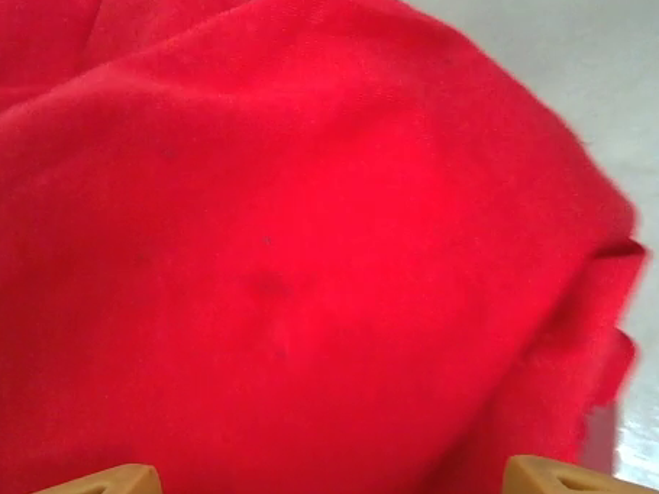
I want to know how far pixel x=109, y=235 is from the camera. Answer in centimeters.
10.6 cm

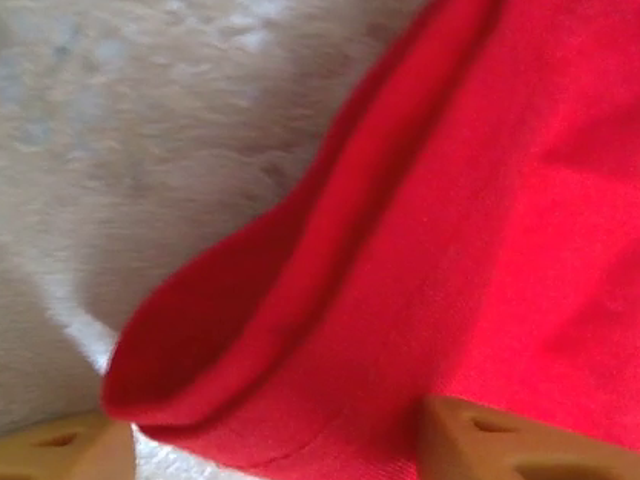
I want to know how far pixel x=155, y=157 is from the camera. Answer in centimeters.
7.3 cm

